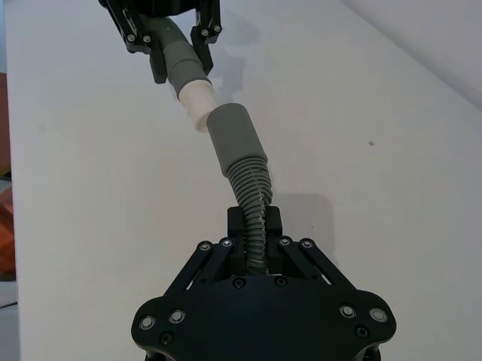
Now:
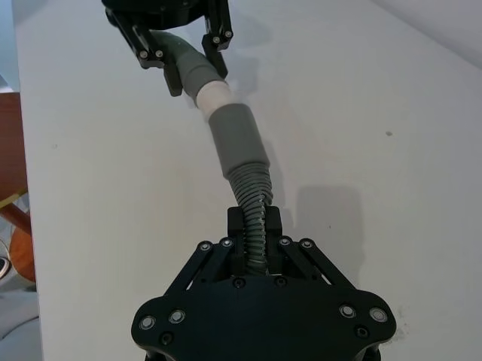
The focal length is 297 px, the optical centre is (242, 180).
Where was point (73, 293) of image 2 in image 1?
[56, 287]
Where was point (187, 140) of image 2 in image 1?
[175, 135]
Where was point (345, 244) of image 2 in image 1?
[326, 241]
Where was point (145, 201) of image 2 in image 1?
[131, 195]
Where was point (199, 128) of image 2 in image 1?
[186, 124]
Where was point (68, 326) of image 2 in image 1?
[51, 320]
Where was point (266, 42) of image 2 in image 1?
[255, 42]
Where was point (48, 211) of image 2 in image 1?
[29, 203]
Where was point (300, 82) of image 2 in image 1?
[287, 83]
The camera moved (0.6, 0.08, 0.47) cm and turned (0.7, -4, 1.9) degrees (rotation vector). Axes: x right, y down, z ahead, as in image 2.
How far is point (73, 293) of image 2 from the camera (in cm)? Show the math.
Same point in image 1: (56, 287)
Lens distortion: small
Corrected for the turn = (56, 287) rotated by (-0.7, 4, -1.9) degrees = (86, 292)
Disparity in x = 86 - 73 = 13 px
Pixels from centre = 86 - 242 = -156 px
Depth = (focal length * move right - pixels from centre * move ahead) / disparity = (297 * 0.6 - (-156) * 0.47) / 13 = (178.2 - (-73.32)) / 13 = 251.52 / 13 = 19.3 cm
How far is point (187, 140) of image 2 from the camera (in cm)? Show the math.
Same point in image 1: (175, 135)
Lens distortion: small
Corrected for the turn = (175, 135) rotated by (-0.7, 4, -1.9) degrees = (195, 141)
Disparity in x = 195 - 187 = 8 px, too small to triangulate
Depth ~ 26.6 cm
